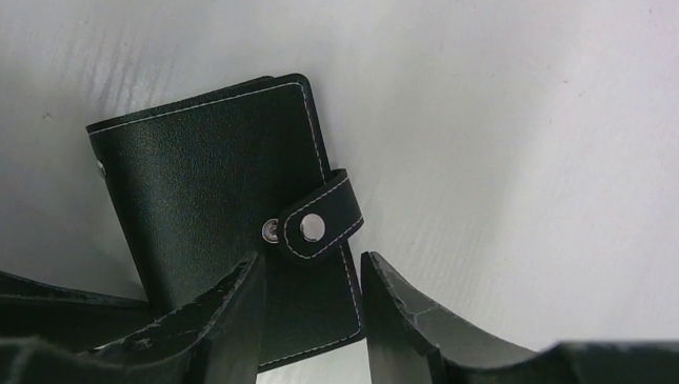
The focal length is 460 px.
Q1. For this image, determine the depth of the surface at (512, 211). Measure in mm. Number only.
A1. 203

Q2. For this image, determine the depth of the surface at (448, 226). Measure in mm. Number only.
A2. 198

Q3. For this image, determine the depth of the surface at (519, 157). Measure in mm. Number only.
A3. 200

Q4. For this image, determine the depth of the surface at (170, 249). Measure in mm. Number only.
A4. 163

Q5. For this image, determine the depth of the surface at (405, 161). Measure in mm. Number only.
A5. 191

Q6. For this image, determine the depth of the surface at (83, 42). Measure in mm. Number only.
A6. 161

